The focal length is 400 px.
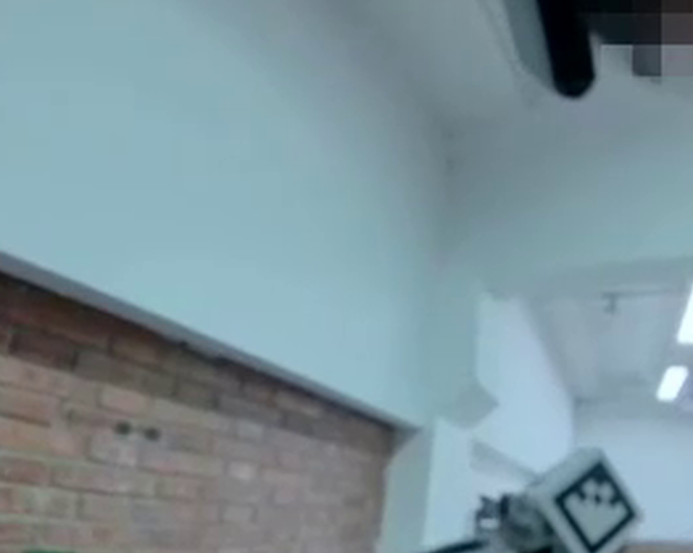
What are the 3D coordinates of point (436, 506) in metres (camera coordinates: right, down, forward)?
(0.350, 0.848, 1.294)

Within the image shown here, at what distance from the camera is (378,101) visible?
1668mm

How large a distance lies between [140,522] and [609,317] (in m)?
4.143

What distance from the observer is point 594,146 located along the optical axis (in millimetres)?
1714

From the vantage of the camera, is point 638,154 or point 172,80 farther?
point 638,154

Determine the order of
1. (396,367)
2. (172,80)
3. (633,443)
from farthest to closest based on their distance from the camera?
(633,443) > (396,367) > (172,80)

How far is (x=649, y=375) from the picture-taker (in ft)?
14.514

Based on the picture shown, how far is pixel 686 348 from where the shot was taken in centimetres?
370.2

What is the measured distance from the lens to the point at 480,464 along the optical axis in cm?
222.4

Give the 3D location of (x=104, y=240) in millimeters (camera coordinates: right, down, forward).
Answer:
(-422, -85, 666)

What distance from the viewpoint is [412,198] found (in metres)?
1.739

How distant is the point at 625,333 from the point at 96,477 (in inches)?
180.59

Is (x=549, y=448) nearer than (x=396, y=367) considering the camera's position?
No

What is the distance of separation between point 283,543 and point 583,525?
3.282 ft

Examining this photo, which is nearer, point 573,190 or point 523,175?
point 573,190

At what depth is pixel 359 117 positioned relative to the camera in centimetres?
151.9

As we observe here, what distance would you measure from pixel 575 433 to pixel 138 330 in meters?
6.390

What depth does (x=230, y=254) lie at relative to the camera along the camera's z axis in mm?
897

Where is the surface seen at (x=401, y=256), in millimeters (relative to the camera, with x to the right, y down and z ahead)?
(210, -79, 1559)

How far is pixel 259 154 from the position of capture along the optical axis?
1.045 metres

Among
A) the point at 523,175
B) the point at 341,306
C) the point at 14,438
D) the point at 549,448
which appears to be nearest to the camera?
the point at 14,438

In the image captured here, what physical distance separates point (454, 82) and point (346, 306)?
1444 millimetres

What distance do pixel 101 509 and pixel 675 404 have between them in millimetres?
6812
